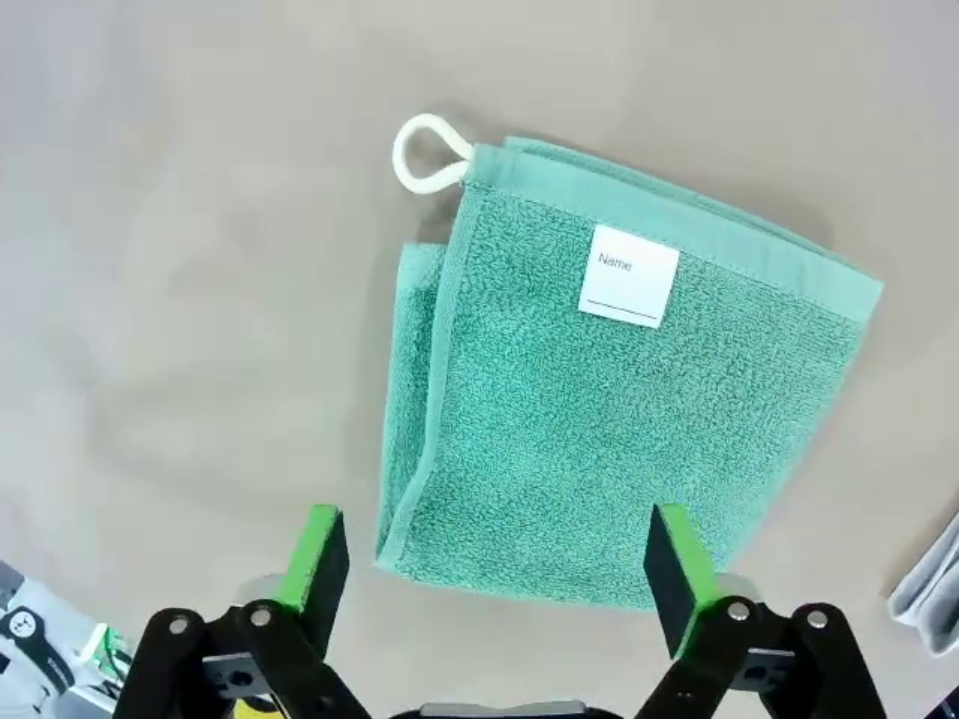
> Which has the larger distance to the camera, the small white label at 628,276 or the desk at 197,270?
desk
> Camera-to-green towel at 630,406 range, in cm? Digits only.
20.6
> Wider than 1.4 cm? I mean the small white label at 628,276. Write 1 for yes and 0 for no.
1
